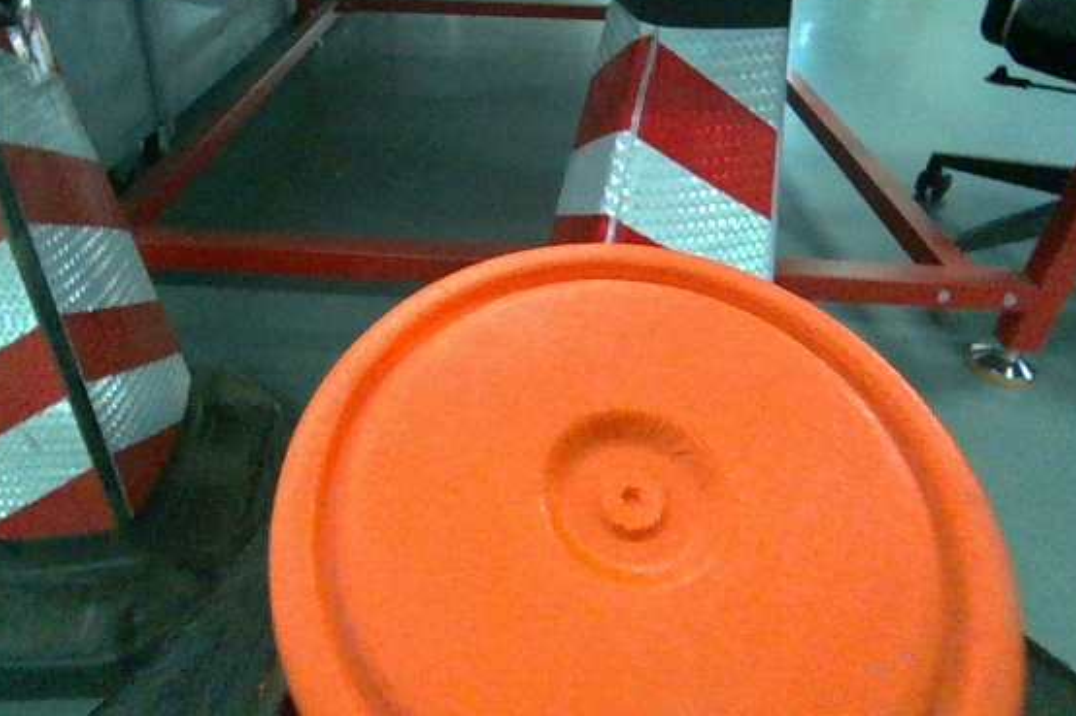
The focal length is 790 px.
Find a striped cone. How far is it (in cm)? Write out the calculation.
Location: (672, 167)
Edges: (611, 4), (788, 34)
Size in pixels = √((788 − 611)² + (34 − 4)²) = 180 px
True size ≈ 12.6 cm
Distance = focal length × true size / size in pixels = 790 × 12.6 / 180 = 55.3 cm
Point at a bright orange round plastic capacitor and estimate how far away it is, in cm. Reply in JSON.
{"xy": [606, 478], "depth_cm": 6.3}
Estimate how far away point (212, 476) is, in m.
0.75
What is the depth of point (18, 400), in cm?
58.0
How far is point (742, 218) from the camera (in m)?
0.58
